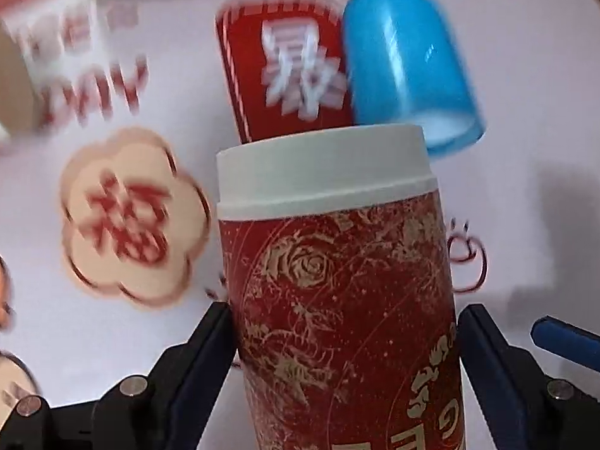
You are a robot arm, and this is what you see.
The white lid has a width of 2.0 cm.
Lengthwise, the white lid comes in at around 5.8 cm.
